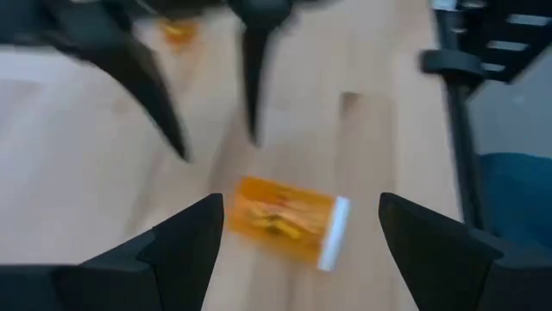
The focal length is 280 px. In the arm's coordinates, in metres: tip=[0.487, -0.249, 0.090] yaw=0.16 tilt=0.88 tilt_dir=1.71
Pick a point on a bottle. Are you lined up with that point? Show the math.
Bottle: at (280, 215)
Spot straight below the gripper: (291, 253)
Offset right in the image ≈ -0.007 m
Offset up in the image ≈ 0.024 m
Image right, in the arm's axes = (cos(yaw), sin(yaw)) = (cos(0.16), sin(0.16)) = (0.987, 0.159)
Image up, in the arm's axes = (-sin(yaw), cos(yaw)) = (-0.159, 0.987)
Move = offset right × image right + offset up × image up = -0.007 × (0.987, 0.159) + 0.024 × (-0.159, 0.987) = (-0.011, 0.023) m
Target = tip + move = (0.487, -0.249) + (-0.011, 0.023) = (0.476, -0.226) m
Distance to move = √((-0.011)² + 0.023²) = 0.025 m
Lined up (within 0.02 m)? 0.025 ≥ 0.02, so no
